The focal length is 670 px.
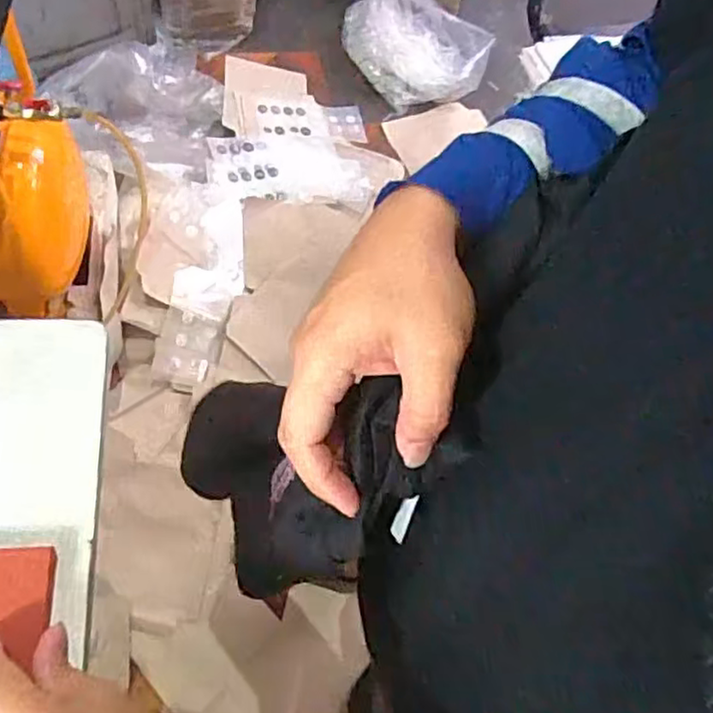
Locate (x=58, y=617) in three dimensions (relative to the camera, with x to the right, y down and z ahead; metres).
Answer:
(-0.176, 0.151, 0.403)

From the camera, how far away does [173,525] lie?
1.262 meters

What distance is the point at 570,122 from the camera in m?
0.346

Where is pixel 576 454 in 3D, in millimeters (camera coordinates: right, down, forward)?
(94, 40, 322)

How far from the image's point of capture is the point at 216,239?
4.626ft

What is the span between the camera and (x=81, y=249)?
114.5 cm

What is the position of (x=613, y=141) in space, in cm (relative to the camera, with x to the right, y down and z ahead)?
(12.7, -11.0, 34.4)

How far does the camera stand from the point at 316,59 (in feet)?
5.875

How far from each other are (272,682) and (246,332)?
61.1cm

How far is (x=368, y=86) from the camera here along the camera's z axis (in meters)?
1.731

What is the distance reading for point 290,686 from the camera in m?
1.264

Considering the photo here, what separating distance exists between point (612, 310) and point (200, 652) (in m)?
1.115

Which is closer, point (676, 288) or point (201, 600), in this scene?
point (676, 288)

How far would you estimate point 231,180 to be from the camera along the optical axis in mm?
1468

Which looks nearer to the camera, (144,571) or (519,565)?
(519,565)

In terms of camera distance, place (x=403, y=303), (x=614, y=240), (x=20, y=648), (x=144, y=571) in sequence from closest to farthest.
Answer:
(x=403, y=303), (x=614, y=240), (x=20, y=648), (x=144, y=571)

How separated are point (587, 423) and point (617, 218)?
0.098 m

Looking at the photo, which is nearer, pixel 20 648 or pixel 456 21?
pixel 20 648

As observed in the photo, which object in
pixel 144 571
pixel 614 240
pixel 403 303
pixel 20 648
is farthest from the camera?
pixel 144 571

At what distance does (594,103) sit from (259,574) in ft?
1.793

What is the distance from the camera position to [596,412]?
0.324m

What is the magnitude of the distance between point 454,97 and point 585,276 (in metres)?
1.590

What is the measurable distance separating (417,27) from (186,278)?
92.6cm
